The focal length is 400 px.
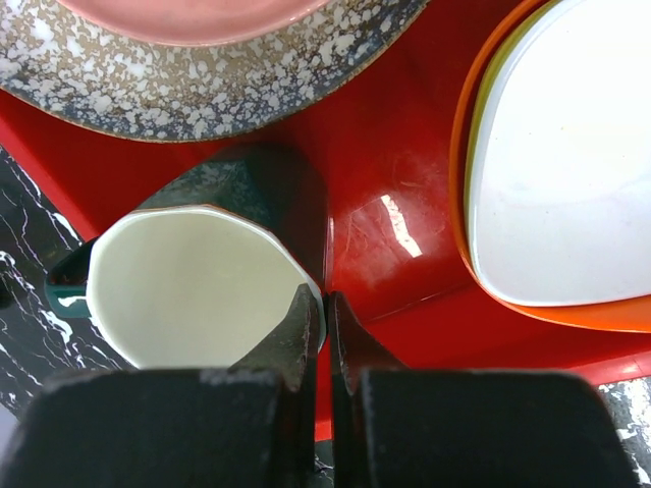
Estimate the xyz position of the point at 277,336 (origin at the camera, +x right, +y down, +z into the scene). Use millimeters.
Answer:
(-12, 23, 97)

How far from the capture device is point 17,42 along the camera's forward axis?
6.92 inches

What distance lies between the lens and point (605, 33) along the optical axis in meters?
0.093

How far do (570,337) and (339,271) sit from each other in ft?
0.433

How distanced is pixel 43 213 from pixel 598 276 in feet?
1.230

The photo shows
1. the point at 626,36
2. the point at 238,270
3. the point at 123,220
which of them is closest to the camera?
the point at 626,36

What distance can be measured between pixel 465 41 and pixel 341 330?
0.145m

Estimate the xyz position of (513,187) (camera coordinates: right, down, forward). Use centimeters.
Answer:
(5.5, -1.6, 11.6)

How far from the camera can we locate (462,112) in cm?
11.6

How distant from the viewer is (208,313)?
0.157m

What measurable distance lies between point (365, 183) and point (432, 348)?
0.094 meters

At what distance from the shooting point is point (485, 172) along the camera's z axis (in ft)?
0.368

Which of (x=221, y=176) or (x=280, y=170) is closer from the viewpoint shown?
(x=221, y=176)

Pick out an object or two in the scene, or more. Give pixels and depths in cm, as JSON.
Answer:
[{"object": "pink plate", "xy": [195, 15], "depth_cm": 15.9}, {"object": "bowl", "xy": [571, 153], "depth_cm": 11.1}, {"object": "bin floor", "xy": [397, 183], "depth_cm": 21.4}]

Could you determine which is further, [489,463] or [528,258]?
[528,258]

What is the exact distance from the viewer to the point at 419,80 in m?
0.188

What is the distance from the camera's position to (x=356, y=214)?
23.1 cm

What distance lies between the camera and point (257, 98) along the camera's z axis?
0.169 m
